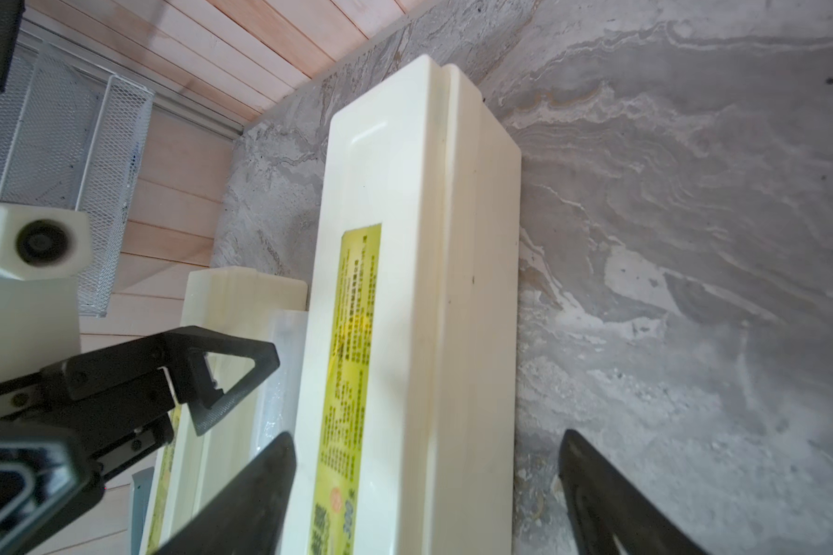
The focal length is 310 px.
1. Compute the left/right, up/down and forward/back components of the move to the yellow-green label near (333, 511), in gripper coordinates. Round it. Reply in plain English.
Using the gripper's own axes, the move from the fingertips to the yellow-green label near (333, 511) is 0.04 meters to the left, 0.05 meters down and 0.01 meters forward.
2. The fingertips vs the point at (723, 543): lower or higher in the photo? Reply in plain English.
The fingertips are higher in the photo.
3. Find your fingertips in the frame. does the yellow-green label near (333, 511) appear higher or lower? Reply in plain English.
In the frame, the yellow-green label near (333, 511) appears lower than the fingertips.
